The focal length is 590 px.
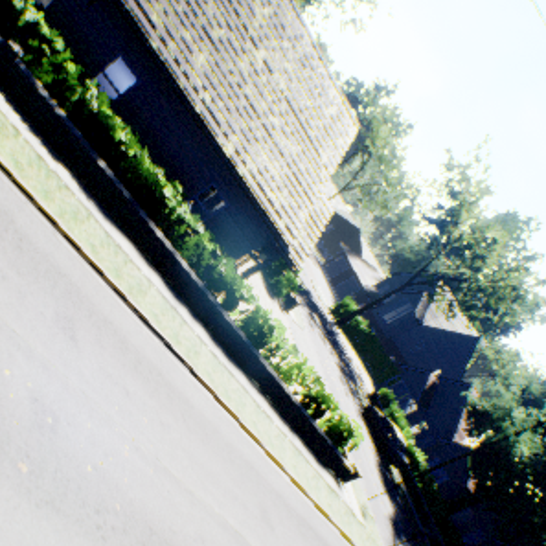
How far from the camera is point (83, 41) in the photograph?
57.6 feet

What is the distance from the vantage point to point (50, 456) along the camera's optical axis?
8542 millimetres

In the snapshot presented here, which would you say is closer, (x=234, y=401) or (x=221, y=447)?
(x=221, y=447)

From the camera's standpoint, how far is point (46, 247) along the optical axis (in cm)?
1238

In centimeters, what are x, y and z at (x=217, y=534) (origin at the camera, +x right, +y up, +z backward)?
(-121, -573, -1229)

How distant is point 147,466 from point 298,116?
1543 centimetres

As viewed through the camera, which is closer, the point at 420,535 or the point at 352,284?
the point at 420,535

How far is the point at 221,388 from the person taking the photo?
17464 mm

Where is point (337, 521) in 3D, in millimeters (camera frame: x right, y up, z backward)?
(2247, -9045, -21116)

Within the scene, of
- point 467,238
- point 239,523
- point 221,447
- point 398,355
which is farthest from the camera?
point 398,355

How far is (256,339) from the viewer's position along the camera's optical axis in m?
21.1

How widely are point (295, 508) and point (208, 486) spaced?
18.9 feet

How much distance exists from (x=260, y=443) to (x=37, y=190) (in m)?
10.1

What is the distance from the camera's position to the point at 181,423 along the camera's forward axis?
44.9 ft

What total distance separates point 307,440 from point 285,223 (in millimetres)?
8556

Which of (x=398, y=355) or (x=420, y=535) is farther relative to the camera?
(x=398, y=355)

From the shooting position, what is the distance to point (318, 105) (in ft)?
78.4

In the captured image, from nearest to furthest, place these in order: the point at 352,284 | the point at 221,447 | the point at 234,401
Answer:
the point at 221,447 → the point at 234,401 → the point at 352,284

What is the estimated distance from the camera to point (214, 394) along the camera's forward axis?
55.0 ft

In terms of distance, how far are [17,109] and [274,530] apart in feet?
42.8

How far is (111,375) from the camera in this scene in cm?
1181

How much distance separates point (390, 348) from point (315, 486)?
48.4 m

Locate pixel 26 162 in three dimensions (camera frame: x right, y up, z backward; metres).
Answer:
(-5.89, 2.60, -13.57)
